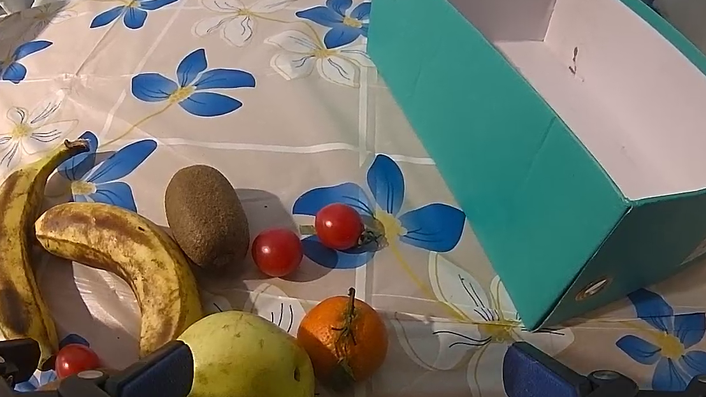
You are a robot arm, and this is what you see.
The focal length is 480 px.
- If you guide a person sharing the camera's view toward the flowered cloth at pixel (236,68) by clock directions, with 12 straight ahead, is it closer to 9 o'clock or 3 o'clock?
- 9 o'clock.
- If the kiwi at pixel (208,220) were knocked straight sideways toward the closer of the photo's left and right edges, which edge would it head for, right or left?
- Left.
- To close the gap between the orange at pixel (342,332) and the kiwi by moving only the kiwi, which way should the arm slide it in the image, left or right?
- Right.
